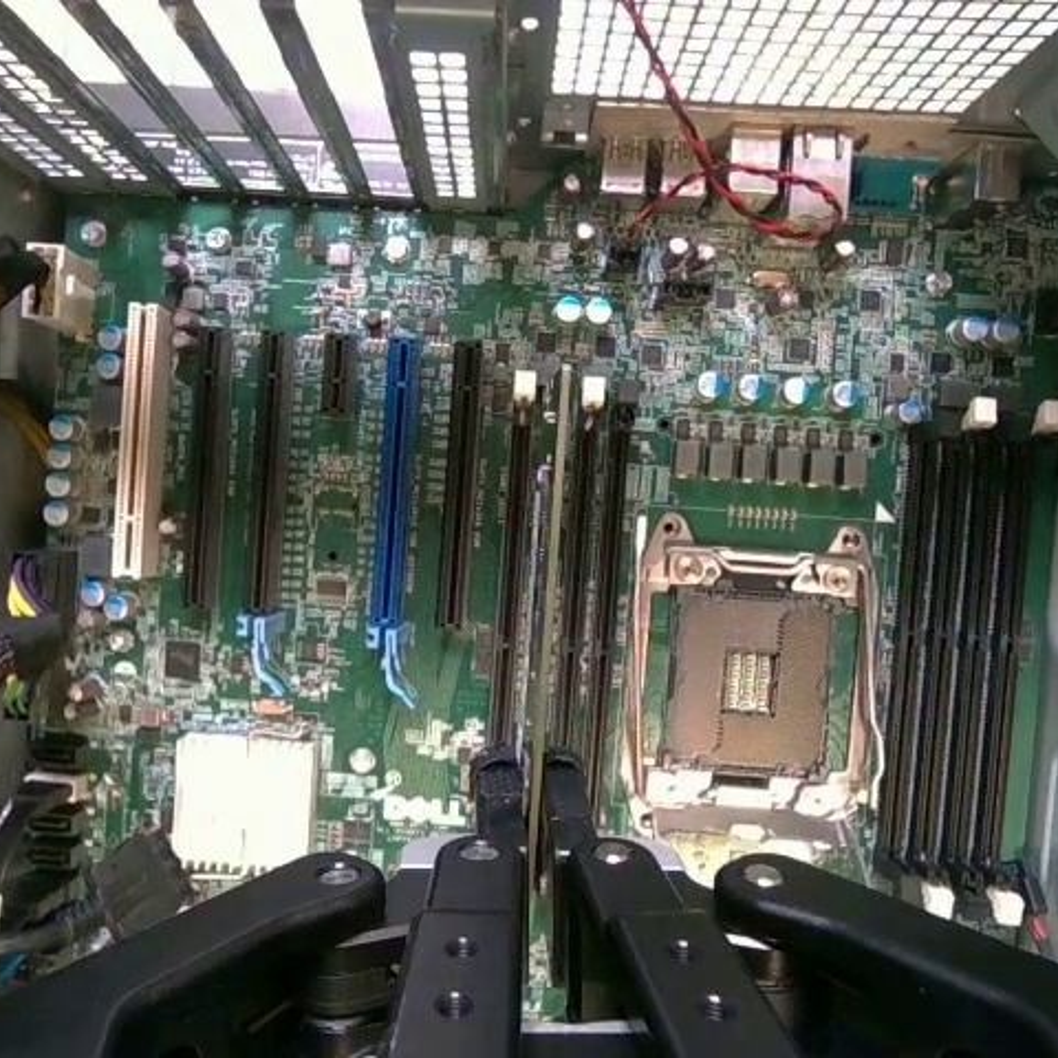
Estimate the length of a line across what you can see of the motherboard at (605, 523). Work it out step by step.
Physical size: about 31.6 cm
Endpoints: (48, 520), (1051, 526)
Size in pixels = sqrt((1051 - 48)^2 + (526 - 520)^2) = 1003 px
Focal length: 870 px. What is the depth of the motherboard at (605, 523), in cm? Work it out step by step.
Distance = focal length * physical size / size in pixels = 870 * 31.6 / 1003 = 27.4 cm
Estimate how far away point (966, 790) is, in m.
0.268
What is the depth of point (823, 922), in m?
0.093
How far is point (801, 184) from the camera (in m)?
0.240
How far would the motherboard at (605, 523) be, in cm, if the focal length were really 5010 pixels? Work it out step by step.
Distance = focal length * physical size / size in pixels = 5010 * 31.6 / 1003 = 157.8 cm
